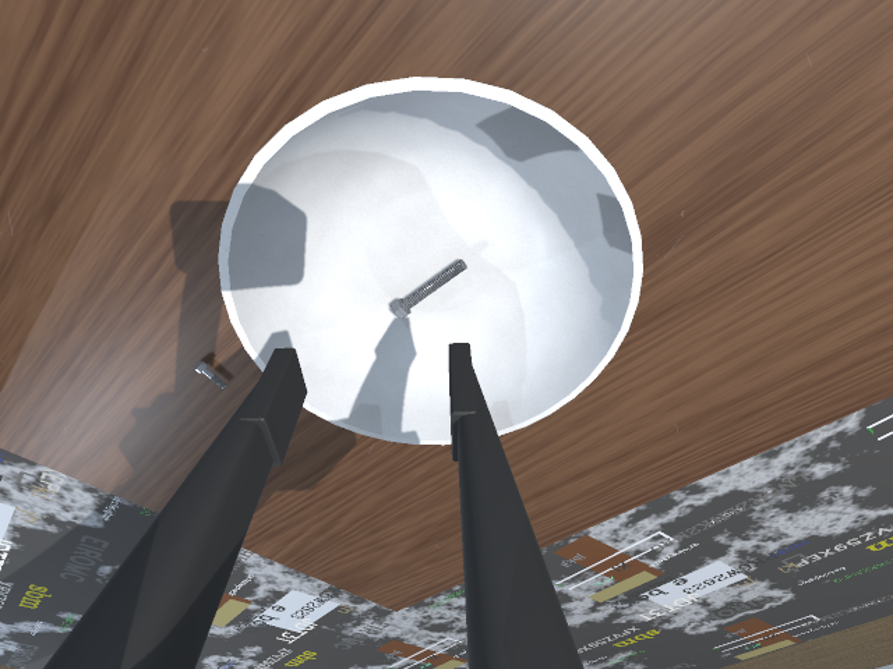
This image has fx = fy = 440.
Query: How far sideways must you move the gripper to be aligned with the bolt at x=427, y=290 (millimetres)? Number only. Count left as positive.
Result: -16
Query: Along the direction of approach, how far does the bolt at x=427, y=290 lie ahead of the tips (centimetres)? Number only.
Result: 5.3
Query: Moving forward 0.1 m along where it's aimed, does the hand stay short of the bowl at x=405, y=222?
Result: No.
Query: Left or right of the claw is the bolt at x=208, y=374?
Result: left
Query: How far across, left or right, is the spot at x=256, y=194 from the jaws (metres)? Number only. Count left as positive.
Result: 0.034
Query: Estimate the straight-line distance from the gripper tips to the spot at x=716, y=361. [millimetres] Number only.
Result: 186
